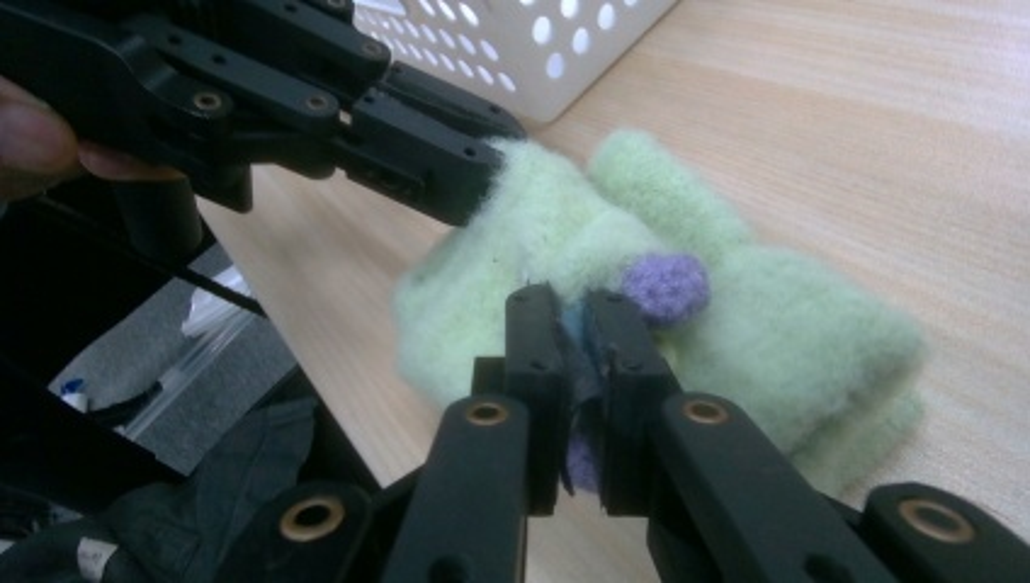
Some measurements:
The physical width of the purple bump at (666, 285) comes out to 16 mm.
